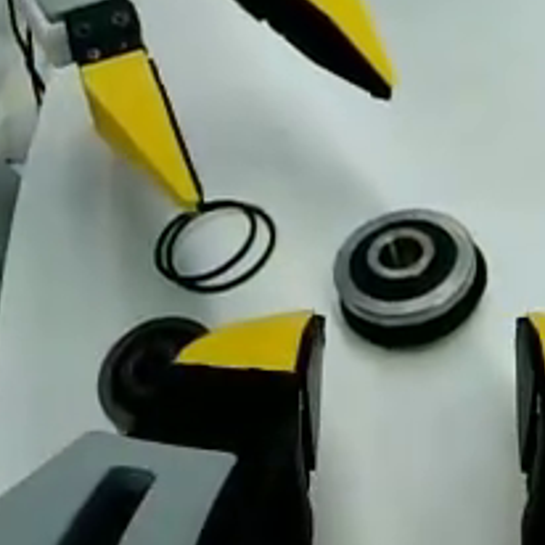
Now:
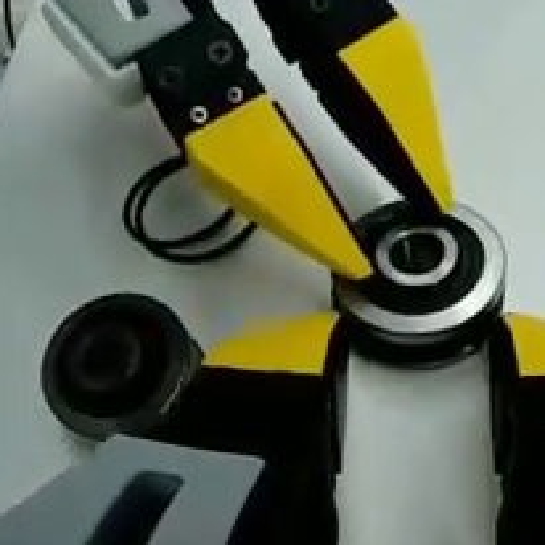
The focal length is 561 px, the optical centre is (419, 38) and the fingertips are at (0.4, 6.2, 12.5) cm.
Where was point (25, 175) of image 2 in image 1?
[60, 226]
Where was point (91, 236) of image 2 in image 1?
[125, 276]
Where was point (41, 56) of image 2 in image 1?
[62, 112]
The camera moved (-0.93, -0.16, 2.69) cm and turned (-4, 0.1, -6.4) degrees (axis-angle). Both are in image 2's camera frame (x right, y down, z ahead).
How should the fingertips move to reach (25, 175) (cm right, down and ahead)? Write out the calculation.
In image 1: (60, 226)
Lens distortion: too large to triangulate
Depth: about 18.1 cm
Right of the camera: about -15.9 cm
Down from the camera: about 5.5 cm
Offset = (right, down, depth) - fingertips = (-15.9, 5.5, 18.1) - (0.4, 6.2, 12.5) = (-16.3, -0.7, 5.6) cm
Between the fingers? no
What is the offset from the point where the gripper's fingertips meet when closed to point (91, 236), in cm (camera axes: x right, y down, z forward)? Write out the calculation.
In image 1: (125, 276)
Lens distortion: too large to triangulate
Depth: about 15.6 cm
Right of the camera: about -10.9 cm
Down from the camera: about 6.6 cm
Offset = (right, down, depth) - fingertips = (-10.9, 6.6, 15.6) - (0.4, 6.2, 12.5) = (-11.3, 0.4, 3.1) cm
Between the fingers? no
